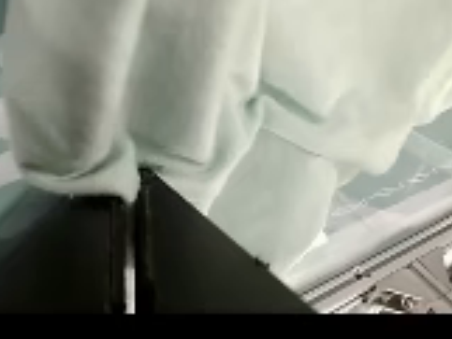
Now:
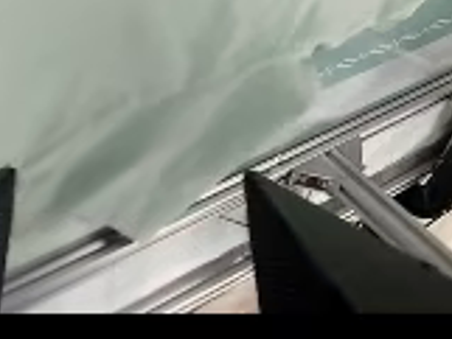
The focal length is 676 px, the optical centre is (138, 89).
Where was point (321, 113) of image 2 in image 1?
[419, 218]
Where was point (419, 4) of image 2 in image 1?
out of view
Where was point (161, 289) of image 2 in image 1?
out of view
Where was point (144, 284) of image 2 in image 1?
out of view
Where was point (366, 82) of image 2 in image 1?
out of view
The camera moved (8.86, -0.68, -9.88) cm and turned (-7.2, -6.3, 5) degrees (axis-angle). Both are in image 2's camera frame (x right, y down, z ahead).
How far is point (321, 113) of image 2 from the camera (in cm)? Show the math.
In image 1: (419, 218)
Lens distortion: small
Corrected for the turn = (419, 218) rotated by (7.2, 6.3, -5) degrees = (513, 107)
Shift in x = 513 - 321 = 192 px
Pixels from centre = 513 - 138 = 375 px
Depth = (focal length × move right - pixels from centre × move ahead) / shift = (676 × 8.86 - 375 × (-9.88)) / 192 = (5989.36 - (-3705)) / 192 = 9694.36 / 192 = 50.5 cm
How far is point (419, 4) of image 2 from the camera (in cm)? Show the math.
In image 1: out of view, so can't triangulate
Estimated depth ≈ 48.3 cm
